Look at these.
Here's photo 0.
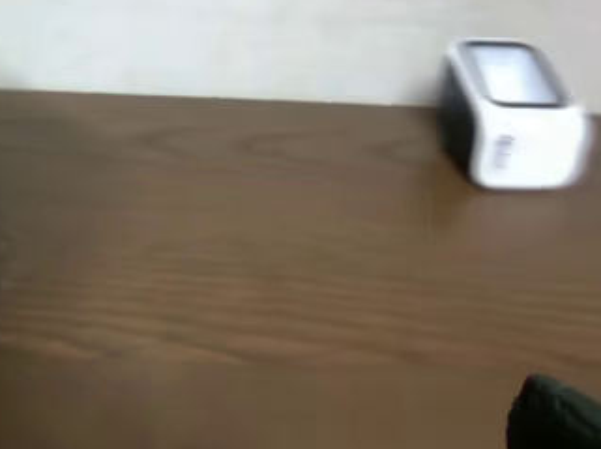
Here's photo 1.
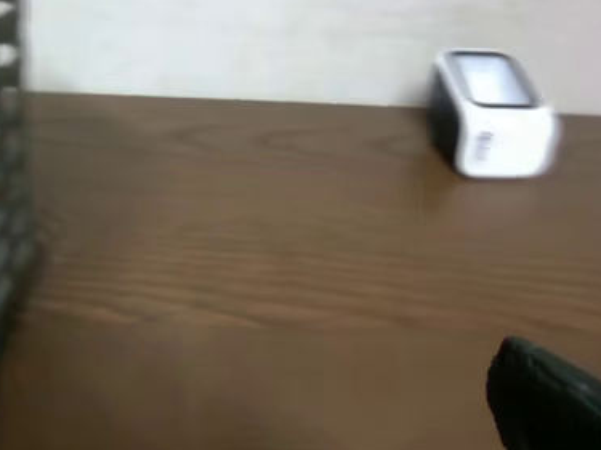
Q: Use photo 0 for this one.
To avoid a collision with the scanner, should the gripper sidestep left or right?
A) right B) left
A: B
